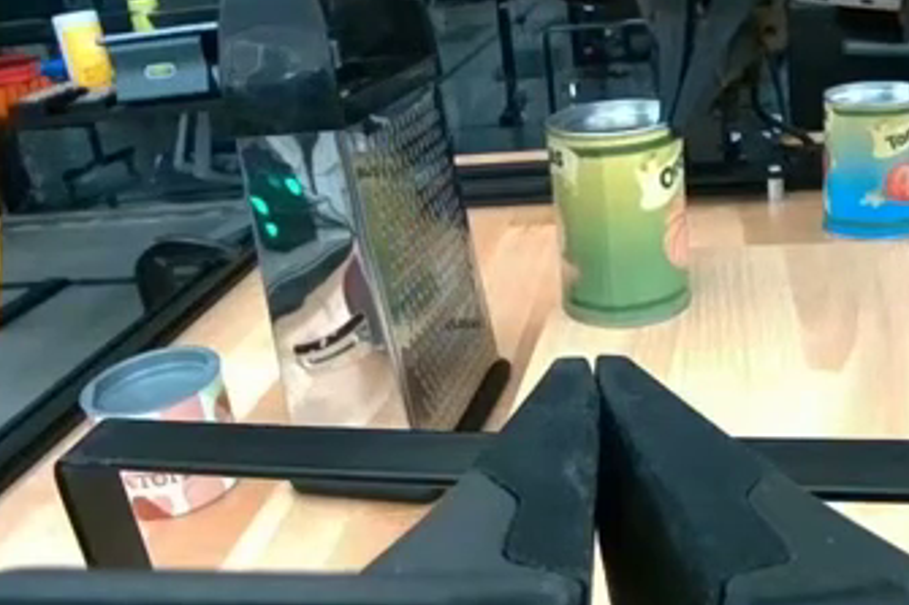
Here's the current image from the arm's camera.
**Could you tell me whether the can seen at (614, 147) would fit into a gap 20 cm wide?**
yep

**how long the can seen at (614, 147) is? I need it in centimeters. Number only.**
11.3

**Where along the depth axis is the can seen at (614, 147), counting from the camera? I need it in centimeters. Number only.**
41.9

